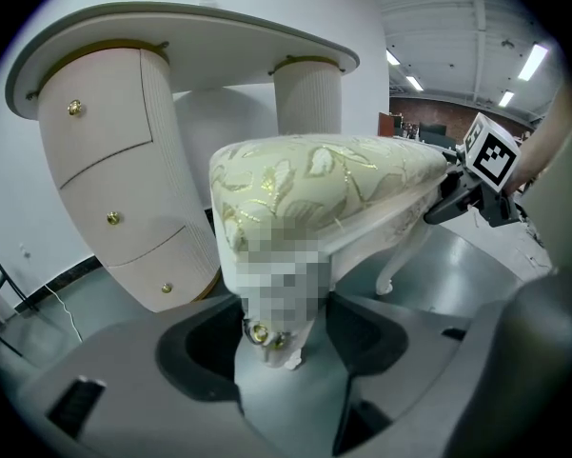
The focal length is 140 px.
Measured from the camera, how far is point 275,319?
78 mm

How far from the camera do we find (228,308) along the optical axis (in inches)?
2.78

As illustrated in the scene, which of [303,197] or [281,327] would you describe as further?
[281,327]

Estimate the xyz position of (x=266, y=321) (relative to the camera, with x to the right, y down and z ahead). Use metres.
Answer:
(-0.011, 0.055, 0.077)

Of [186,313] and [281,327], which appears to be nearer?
[186,313]

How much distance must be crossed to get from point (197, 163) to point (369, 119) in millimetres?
1620

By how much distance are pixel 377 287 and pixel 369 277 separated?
0.070 meters

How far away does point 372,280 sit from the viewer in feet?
1.388

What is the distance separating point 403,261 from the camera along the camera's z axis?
28.2cm

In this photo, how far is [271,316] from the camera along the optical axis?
0.252 feet

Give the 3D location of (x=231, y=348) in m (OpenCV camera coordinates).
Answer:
(-0.034, 0.076, 0.072)

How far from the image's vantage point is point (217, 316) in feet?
0.204

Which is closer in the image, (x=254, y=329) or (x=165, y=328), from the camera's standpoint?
(x=165, y=328)

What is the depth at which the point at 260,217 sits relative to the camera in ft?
0.185

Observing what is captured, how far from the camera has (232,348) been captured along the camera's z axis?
0.073 metres

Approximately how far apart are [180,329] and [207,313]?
0.016 m

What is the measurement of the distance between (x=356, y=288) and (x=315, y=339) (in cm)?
19.7

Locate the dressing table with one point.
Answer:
(103,144)
